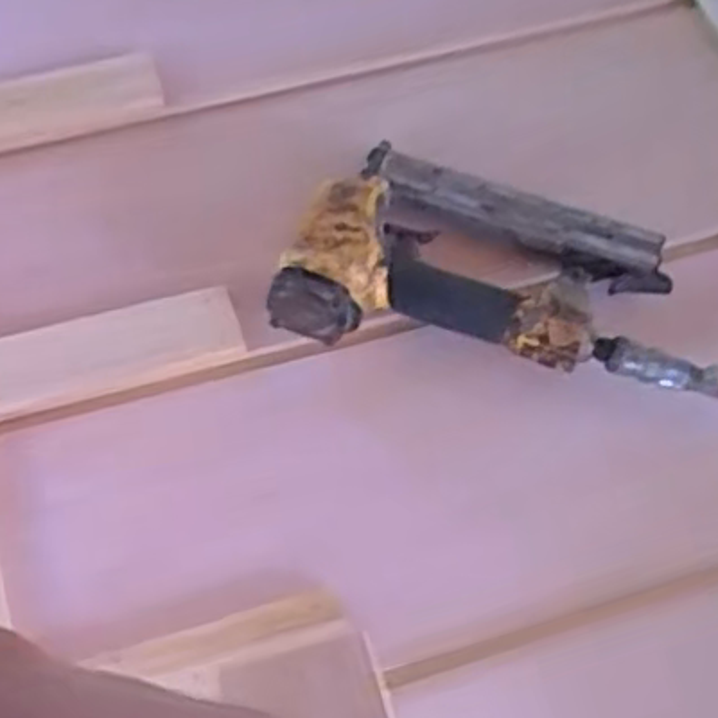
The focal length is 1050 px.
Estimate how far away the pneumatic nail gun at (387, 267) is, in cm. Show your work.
Opposite edges: (331, 182), (663, 291)
Physical size ≈ 22.6 cm
Size in the image = √((663 − 331)² + (291 − 182)²) = 349 px
Depth = focal length × physical size ÷ size in the image = 1050 × 22.6 ÷ 349 = 68.0 cm
